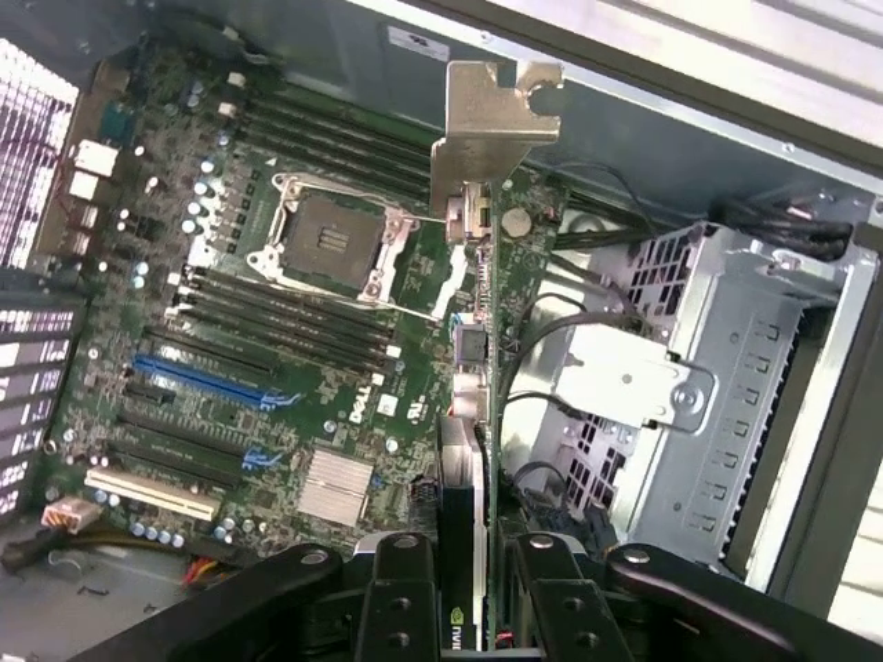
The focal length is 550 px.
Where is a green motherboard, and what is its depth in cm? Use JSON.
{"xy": [218, 379], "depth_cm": 36.4}
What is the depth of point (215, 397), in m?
0.367
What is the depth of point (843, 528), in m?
0.237
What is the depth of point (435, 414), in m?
0.375
